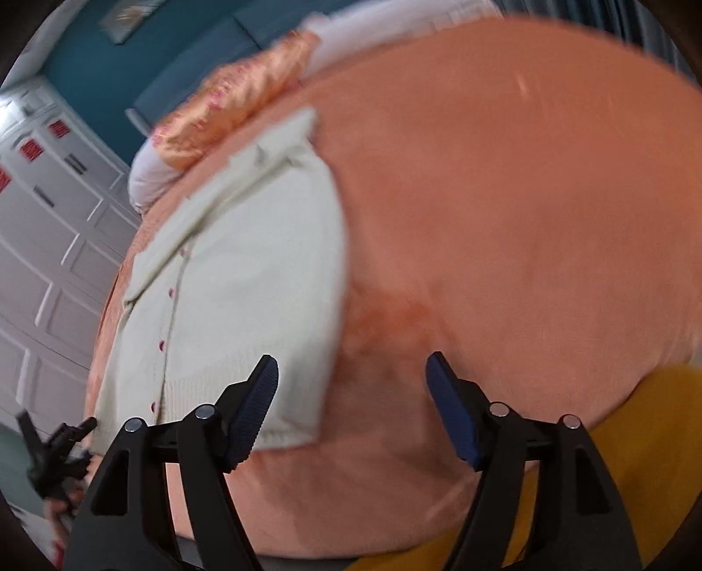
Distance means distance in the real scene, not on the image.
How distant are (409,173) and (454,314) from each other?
12.7cm

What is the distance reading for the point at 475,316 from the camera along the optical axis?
122 mm

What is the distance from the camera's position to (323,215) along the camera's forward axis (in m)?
0.20

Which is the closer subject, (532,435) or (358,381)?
(532,435)

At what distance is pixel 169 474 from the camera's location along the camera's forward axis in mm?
164

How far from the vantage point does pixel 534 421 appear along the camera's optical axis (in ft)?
0.21

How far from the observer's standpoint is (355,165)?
0.806ft

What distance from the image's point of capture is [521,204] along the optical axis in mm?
137

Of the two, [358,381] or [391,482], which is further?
[358,381]

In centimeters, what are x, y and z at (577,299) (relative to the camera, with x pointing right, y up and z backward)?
(11.0, -0.6, -9.7)

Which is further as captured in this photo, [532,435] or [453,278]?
[453,278]

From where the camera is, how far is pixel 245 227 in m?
0.27

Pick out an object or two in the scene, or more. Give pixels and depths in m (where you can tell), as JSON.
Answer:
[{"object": "yellow cloth", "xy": [650, 422]}, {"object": "cardigan", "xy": [246, 281], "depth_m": 0.217}, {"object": "bedspread", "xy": [505, 198], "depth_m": 0.146}]

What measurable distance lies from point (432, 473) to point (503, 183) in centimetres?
17.6

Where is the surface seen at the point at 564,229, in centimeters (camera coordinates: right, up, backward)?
(12.1, 3.3, -11.6)

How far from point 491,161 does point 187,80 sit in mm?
1946

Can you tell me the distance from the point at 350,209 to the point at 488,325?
143 mm

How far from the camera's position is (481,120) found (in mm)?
196
